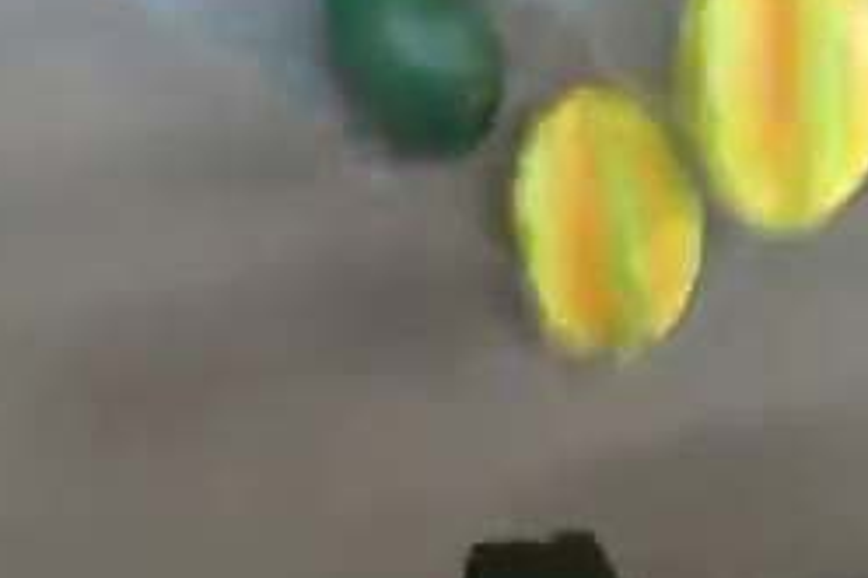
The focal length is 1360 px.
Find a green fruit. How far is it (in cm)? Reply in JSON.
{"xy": [411, 26], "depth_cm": 49.4}
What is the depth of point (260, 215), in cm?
58.0
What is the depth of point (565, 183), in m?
0.510
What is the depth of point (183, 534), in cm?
59.3
